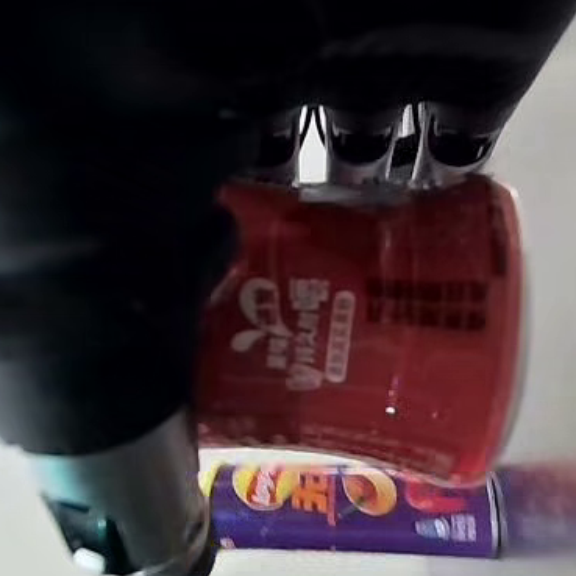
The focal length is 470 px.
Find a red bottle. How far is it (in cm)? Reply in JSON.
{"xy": [364, 320], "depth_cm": 8.7}
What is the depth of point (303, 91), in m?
0.069
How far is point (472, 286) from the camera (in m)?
0.085
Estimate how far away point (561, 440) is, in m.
0.208
